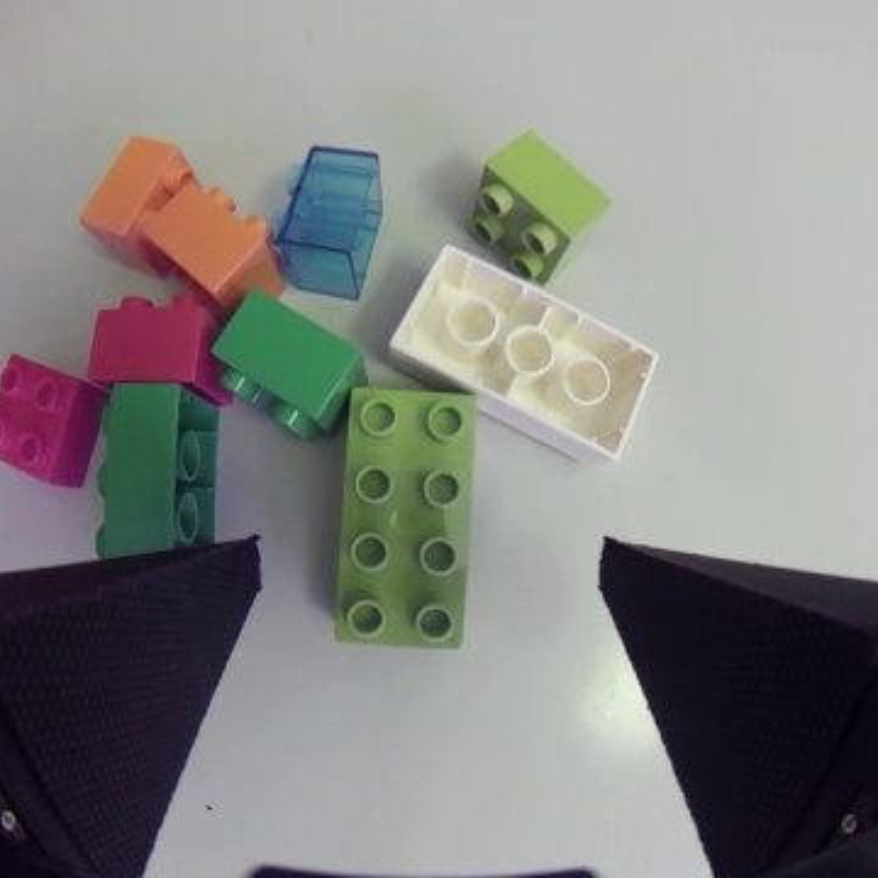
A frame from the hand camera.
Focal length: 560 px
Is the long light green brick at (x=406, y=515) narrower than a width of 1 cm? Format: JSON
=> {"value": false}
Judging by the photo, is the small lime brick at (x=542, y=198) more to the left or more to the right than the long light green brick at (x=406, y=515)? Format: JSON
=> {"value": "right"}
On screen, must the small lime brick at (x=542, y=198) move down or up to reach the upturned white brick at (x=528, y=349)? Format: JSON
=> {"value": "down"}
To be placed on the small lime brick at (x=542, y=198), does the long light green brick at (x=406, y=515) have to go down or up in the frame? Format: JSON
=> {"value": "up"}
